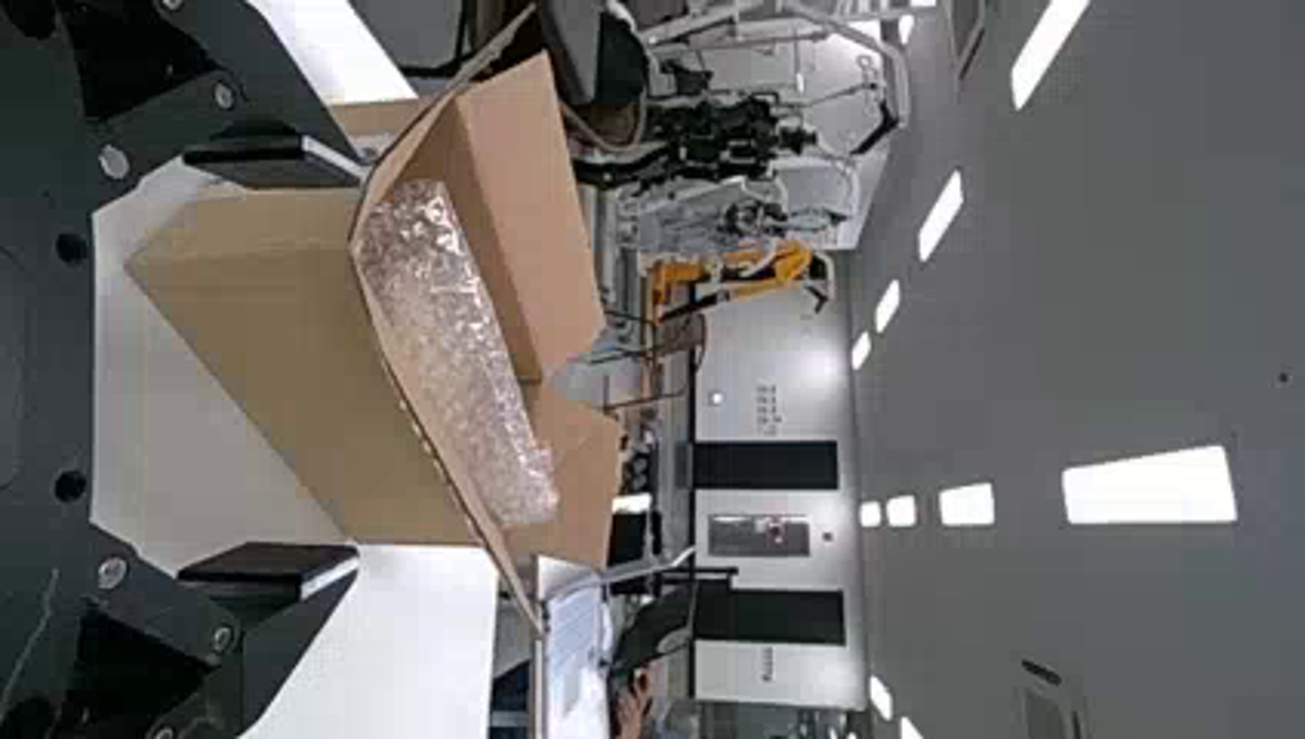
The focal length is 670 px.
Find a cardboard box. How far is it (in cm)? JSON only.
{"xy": [247, 275], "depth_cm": 29.3}
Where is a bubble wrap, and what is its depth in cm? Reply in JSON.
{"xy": [413, 257], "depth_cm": 29.1}
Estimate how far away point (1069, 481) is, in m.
3.483
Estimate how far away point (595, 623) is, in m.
1.503
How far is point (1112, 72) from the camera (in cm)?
305.8
